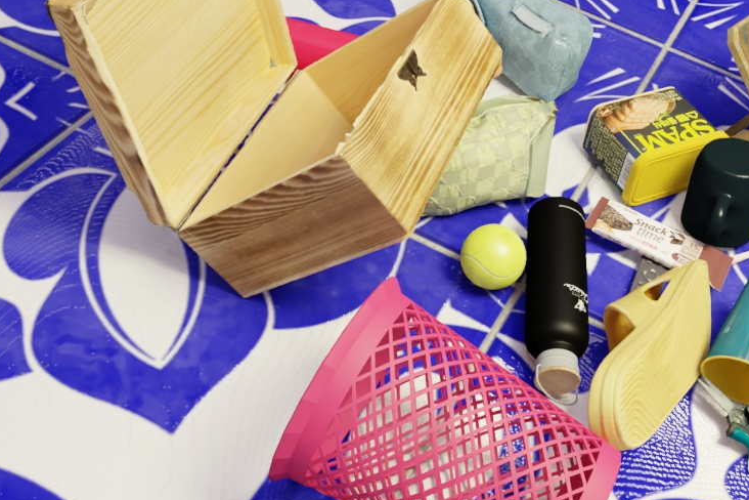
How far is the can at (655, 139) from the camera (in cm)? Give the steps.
Edges: (595, 106), (687, 187)
True size across the line of sight ≈ 14.2 cm
Apparent size = √((687 - 595)² + (187 - 106)²) = 123 px
Focal length ≈ 940 px
Depth = focal length × true size / apparent size = 940 × 14.2 / 123 = 108.5 cm
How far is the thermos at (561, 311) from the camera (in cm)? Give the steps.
Edges: (558, 196), (558, 402)
True size across the line of sight ≈ 20.1 cm
Apparent size = 402 - 196 = 206 px
Depth = focal length × true size / apparent size = 940 × 20.1 / 206 = 91.7 cm
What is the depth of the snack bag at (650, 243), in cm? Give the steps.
Edges: (591, 211), (726, 276)
True size across the line of sight ≈ 16.0 cm
Apparent size = √((726 - 591)² + (276 - 211)²) = 150 px
Depth = focal length × true size / apparent size = 940 × 16.0 / 150 = 100.3 cm
